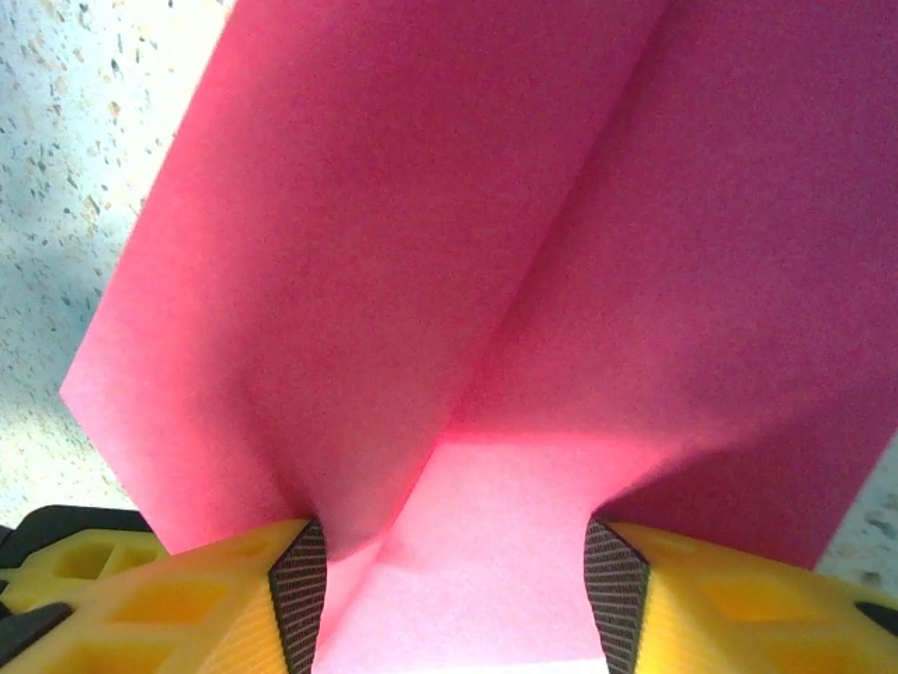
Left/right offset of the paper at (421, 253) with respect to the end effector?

0.2 in left.

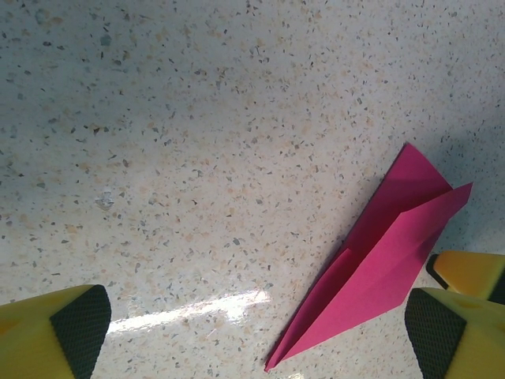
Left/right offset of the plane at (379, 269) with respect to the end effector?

3.4 in right.

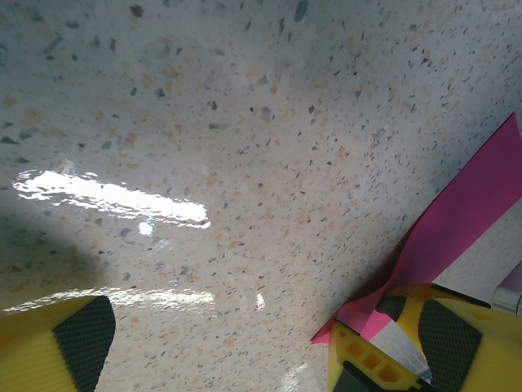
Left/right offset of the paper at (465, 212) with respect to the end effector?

5.7 in right.

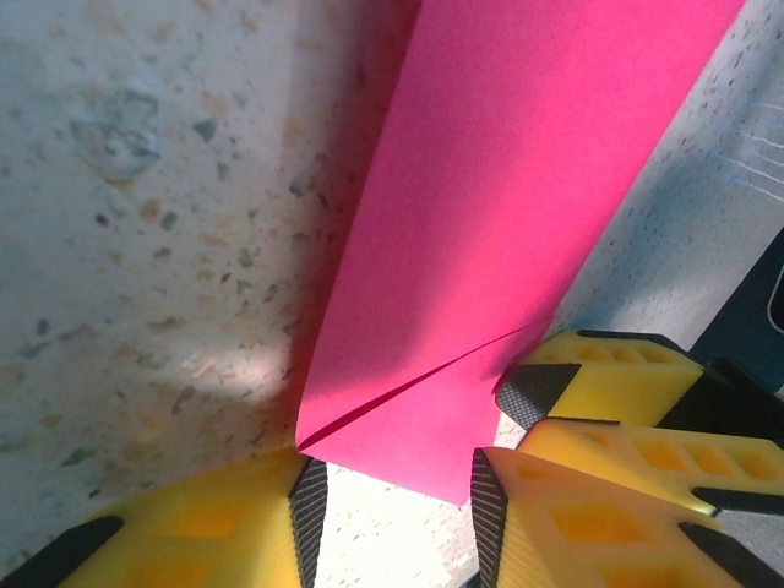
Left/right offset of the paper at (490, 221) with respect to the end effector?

0.7 in right.

